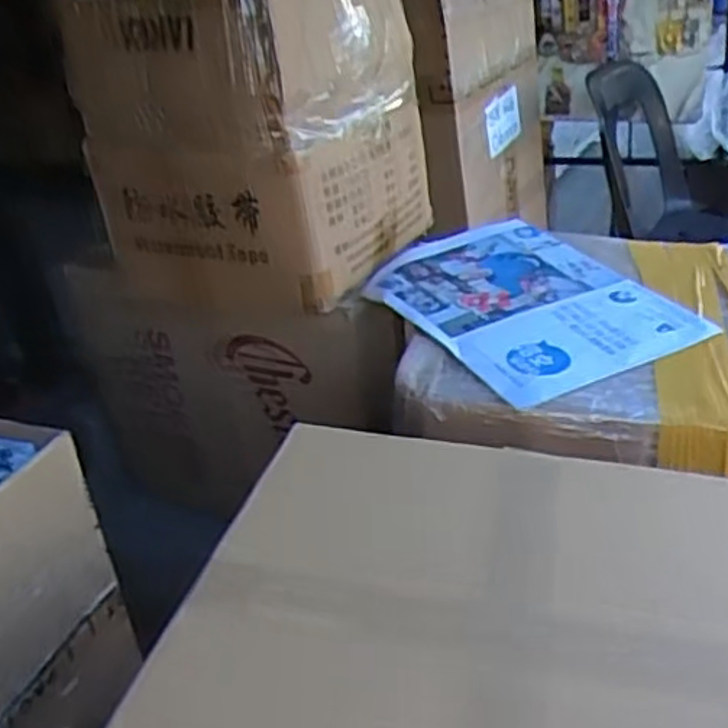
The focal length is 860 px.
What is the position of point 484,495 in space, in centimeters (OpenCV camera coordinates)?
(9.4, 10.3, 67.0)

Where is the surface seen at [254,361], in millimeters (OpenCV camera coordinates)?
(-150, -4, 1190)

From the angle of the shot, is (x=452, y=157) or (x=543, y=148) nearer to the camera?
(x=452, y=157)

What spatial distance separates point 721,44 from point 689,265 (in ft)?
2.829

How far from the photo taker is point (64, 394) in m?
1.428

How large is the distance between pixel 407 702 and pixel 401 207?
0.780m

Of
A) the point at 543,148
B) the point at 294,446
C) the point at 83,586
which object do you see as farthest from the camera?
the point at 543,148

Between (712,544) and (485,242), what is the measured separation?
59.7cm

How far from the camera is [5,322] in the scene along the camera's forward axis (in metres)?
1.471

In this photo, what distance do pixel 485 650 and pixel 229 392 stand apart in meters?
0.748

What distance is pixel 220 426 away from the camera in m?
1.271

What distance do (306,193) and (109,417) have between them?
57.3 cm

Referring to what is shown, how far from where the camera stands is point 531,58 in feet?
5.553

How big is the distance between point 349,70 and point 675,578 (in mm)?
716

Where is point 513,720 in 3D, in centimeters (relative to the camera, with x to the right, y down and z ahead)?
(8.9, 21.3, 50.8)

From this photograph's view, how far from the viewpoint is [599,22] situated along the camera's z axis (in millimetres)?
1786

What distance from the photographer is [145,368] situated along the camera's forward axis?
1.314 m

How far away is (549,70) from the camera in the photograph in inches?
71.41

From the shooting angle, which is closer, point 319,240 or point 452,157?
point 319,240

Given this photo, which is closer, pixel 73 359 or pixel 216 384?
pixel 216 384

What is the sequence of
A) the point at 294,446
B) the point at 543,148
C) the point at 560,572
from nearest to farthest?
the point at 560,572 < the point at 294,446 < the point at 543,148

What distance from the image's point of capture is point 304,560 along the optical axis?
2.046 ft

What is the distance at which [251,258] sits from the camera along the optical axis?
1051mm
